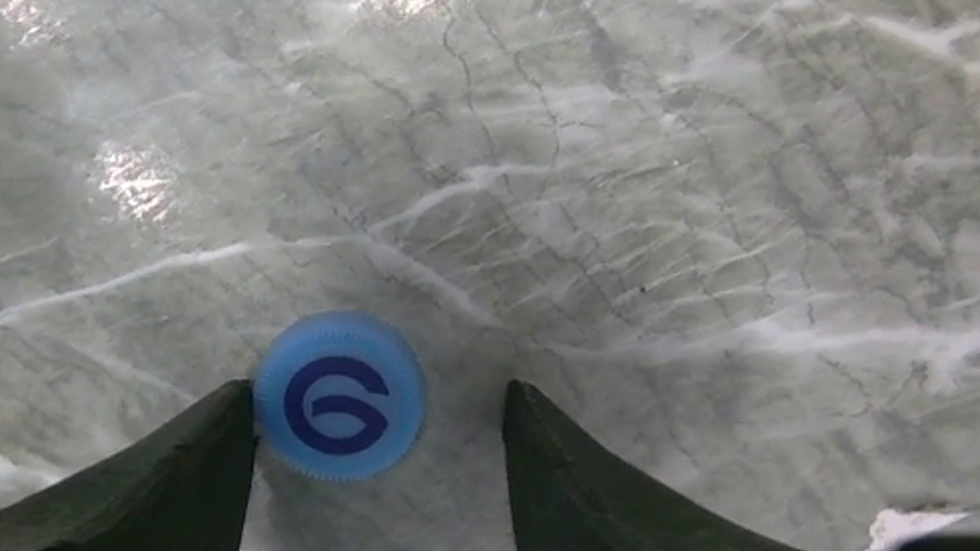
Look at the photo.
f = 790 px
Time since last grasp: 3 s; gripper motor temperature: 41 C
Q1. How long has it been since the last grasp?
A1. 3 seconds

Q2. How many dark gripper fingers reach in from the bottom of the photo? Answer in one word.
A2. Two

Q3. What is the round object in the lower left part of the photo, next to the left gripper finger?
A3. A blue bottle cap

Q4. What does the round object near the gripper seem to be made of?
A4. It seems to be made of plastic.

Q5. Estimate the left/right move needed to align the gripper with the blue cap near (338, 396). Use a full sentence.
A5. The sideways correction needed to align the end effector with the blue cap near (338, 396) is 0.7 cm left.

